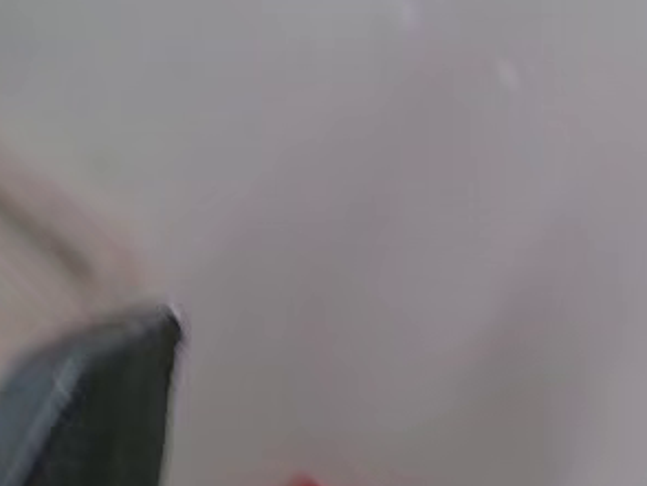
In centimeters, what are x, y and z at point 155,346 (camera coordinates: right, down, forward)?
(-1.8, 1.1, 9.4)

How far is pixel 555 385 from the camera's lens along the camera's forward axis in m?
0.204

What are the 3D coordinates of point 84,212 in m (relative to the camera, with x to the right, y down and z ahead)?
(-0.062, -0.008, 0.232)

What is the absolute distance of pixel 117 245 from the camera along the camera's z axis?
0.746 ft

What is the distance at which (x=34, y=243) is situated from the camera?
228 mm

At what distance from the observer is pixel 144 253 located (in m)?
0.226

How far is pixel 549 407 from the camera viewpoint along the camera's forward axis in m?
0.201

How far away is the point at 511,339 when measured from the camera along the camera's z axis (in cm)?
21.1

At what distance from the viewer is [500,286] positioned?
21.9cm

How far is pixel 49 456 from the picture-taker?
0.067m

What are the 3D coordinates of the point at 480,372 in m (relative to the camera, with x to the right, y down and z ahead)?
(0.038, 0.032, 0.207)

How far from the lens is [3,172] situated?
239 millimetres
